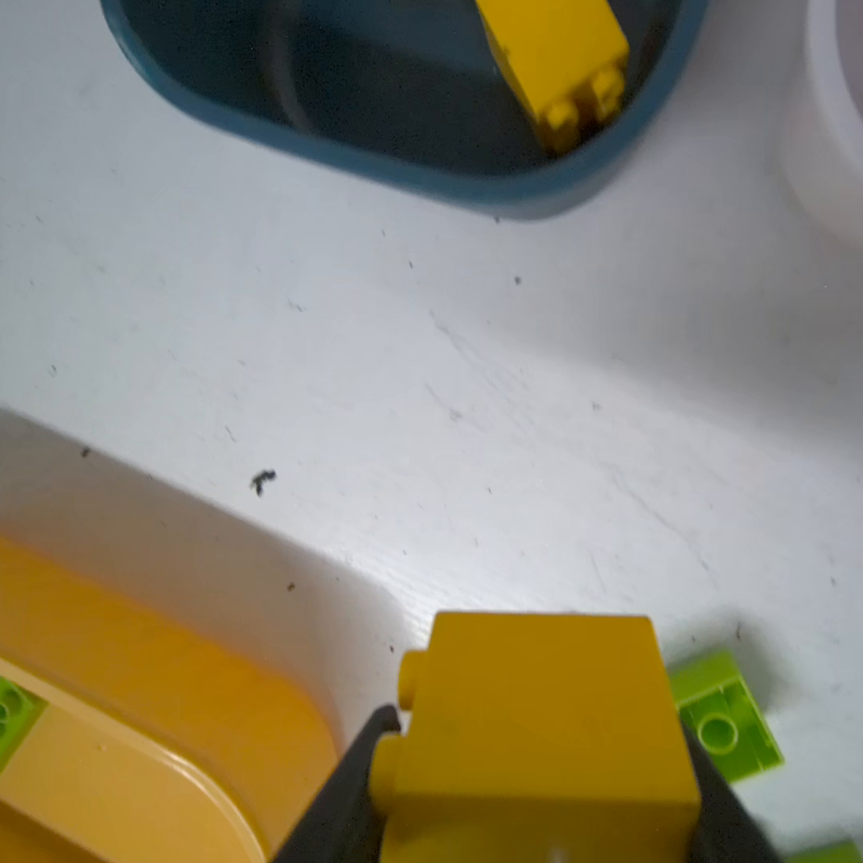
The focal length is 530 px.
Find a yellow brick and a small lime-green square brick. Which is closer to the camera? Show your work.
Yellow brick: pixel (534, 793), depth ≈ 7.1 cm
Small lime-green square brick: pixel (713, 700), depth ≈ 18.5 cm
Compare the depths: 7.1 < 18.5
Answer: yellow brick
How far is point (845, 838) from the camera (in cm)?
20.0
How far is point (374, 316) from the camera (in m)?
0.207
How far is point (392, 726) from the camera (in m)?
0.089
